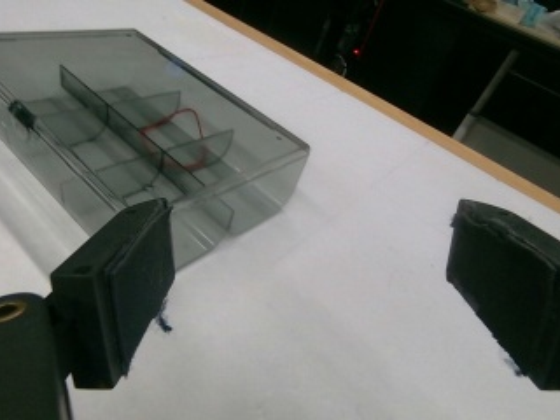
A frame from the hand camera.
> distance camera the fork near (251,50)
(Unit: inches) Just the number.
no fork in view
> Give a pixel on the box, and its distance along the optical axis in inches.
(121,132), 9.8 inches
